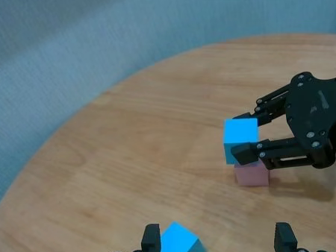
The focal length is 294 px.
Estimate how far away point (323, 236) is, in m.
0.244
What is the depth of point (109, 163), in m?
0.380
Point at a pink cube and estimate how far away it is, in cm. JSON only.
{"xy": [251, 173], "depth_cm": 28.2}
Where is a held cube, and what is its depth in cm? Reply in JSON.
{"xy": [241, 133], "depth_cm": 25.6}
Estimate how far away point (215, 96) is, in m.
0.416
